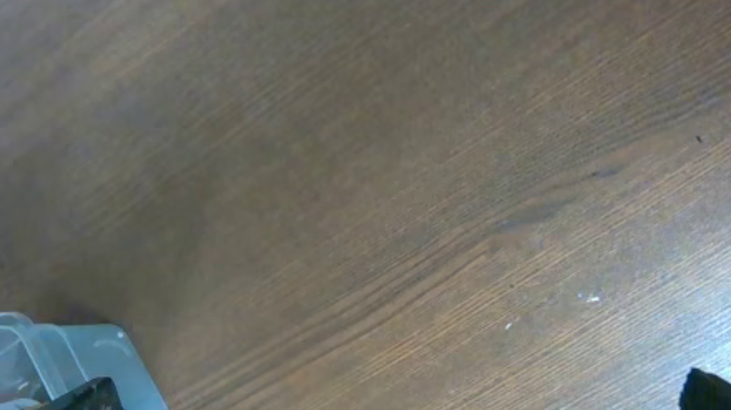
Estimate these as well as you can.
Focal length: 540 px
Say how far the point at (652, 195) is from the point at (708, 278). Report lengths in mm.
61
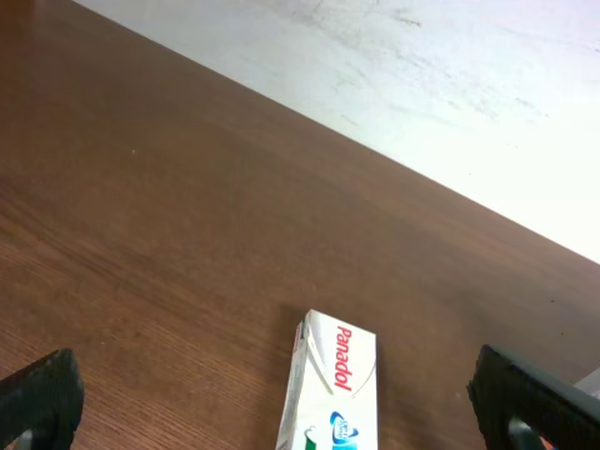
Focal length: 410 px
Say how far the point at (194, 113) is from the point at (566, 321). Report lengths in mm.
487
